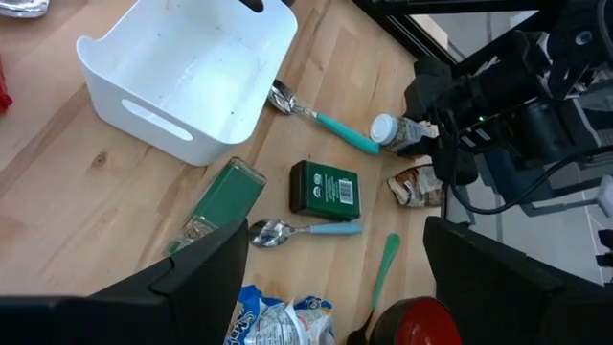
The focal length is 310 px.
### My fingers need to get to the container located at column 182, row 65. Left or right, up or down, forward or back, by how much each?
Options: 15.0 centimetres to the left, 5.3 centimetres up, 26.1 centimetres forward | 15.0 centimetres to the right, 5.3 centimetres up, 26.1 centimetres forward | 15.0 centimetres to the right, 5.3 centimetres down, 26.1 centimetres forward | 15.0 centimetres to the left, 5.3 centimetres down, 26.1 centimetres forward
15.0 centimetres to the left, 5.3 centimetres up, 26.1 centimetres forward

### Tell me whether the lid located at column 384, row 127 sits left of the fingers.
Options: No | Yes
No

### What is the forward (approach-axis) distance from the jaw tips to the lid located at column 384, row 127?
Options: 33.6 centimetres | 52.8 centimetres | 21.3 centimetres
33.6 centimetres

